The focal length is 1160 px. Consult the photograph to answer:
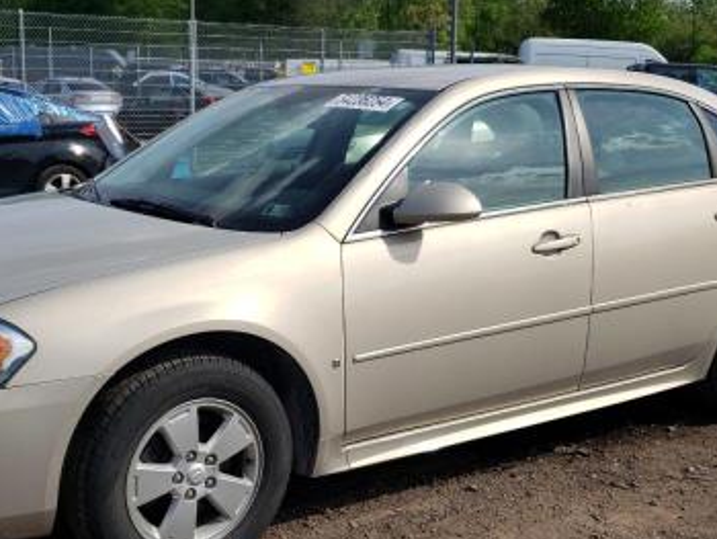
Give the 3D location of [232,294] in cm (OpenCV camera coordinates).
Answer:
(-38, 7, 349)

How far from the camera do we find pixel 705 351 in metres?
5.00

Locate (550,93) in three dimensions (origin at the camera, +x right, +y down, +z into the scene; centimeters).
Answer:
(73, -67, 453)

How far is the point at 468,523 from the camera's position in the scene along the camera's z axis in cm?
409

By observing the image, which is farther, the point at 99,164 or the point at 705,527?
the point at 99,164

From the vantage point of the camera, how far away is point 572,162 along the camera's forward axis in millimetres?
4474

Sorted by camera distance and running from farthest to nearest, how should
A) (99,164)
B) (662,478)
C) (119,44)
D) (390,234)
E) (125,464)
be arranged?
(119,44), (99,164), (662,478), (390,234), (125,464)

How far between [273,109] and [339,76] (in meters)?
0.32

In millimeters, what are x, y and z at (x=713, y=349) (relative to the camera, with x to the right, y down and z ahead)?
(1511, 343, 5031)

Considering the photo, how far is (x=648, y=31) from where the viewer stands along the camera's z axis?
4890 cm

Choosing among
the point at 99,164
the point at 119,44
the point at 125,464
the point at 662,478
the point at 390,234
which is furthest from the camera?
the point at 119,44

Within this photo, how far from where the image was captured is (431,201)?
3.79 meters

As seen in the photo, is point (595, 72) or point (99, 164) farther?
point (99, 164)

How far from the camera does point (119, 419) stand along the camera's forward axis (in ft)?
10.7

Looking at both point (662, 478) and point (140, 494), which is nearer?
point (140, 494)

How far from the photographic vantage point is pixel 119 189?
14.7 feet

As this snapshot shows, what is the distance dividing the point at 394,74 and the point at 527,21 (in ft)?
163

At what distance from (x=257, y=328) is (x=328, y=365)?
313 millimetres

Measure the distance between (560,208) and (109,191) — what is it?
1.73 meters

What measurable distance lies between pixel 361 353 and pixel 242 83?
53.1 feet

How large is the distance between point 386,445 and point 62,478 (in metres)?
1.17

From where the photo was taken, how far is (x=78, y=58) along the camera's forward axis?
18051 millimetres

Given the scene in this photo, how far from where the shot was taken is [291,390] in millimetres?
3733
